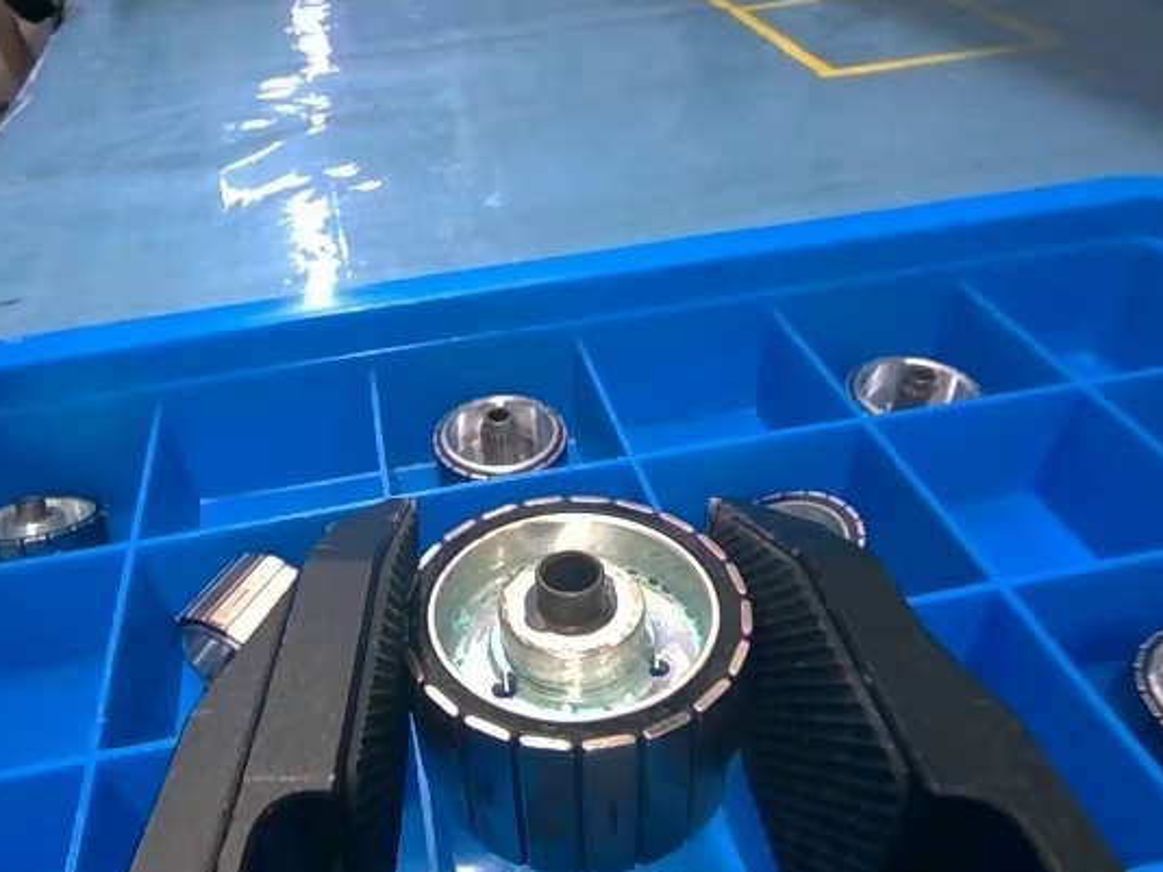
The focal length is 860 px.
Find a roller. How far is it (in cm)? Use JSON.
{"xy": [577, 633], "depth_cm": 7.7}
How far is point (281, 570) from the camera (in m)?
0.179
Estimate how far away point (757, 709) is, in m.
0.083
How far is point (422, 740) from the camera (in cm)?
8.2
